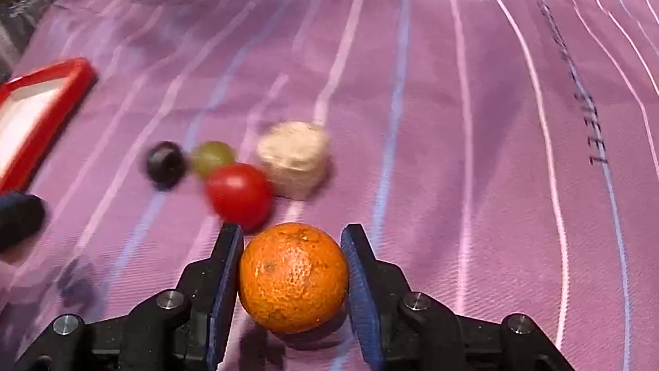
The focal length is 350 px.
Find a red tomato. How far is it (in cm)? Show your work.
Location: (237, 189)
Edge pixels: (214, 209), (269, 182)
Apparent span = √((269 - 214)² + (209 - 182)²) = 61 px
Real span ≈ 2.9 cm
Distance from the camera = focal length · real span / apparent span = 350 · 2.9 / 61 = 16.6 cm
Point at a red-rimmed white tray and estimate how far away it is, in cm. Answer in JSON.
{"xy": [21, 121], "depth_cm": 33.9}
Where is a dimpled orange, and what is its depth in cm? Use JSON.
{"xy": [292, 267], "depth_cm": 9.9}
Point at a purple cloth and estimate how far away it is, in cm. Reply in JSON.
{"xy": [513, 155], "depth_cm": 15.5}
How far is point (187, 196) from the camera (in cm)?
19.6
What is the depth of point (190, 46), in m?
0.324
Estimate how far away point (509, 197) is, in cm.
14.1
